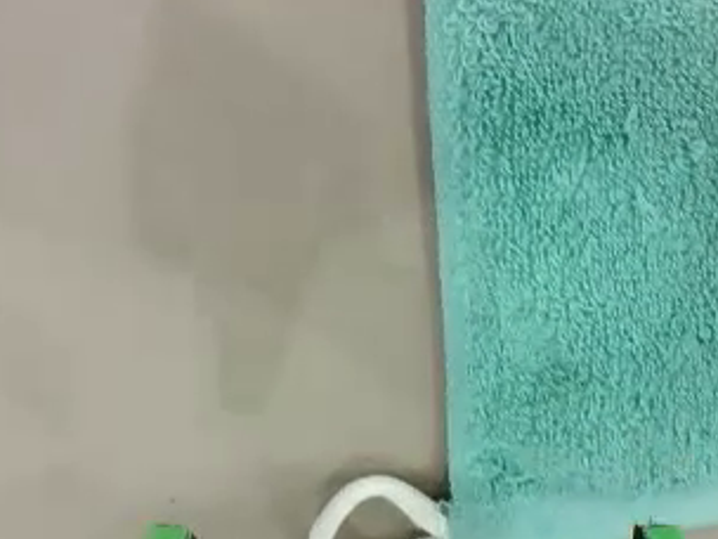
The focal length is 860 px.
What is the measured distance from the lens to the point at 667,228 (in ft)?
0.525

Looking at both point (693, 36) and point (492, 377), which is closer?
point (693, 36)

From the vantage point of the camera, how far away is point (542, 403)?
6.76 inches

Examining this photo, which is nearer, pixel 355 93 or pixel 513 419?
pixel 355 93

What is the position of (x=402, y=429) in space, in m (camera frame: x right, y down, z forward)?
(0.009, 0.033, 0.174)

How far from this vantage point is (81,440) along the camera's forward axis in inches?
6.80

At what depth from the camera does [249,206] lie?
15.7cm

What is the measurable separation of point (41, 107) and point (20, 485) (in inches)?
3.29

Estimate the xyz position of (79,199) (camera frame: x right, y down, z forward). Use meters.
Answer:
(-0.053, -0.014, 0.156)

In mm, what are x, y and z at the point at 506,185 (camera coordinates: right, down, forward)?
(27, -16, 156)

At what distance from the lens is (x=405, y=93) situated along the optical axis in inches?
5.96

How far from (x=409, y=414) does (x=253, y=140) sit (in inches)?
2.51

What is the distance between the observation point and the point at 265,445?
0.174 meters

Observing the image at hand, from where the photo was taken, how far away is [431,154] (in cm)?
15.5

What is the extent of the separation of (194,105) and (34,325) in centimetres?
5.5

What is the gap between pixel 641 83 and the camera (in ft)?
0.495

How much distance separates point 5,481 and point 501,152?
126 mm

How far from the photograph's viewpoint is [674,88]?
0.497 feet

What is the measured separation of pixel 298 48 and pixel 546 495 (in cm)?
10.7
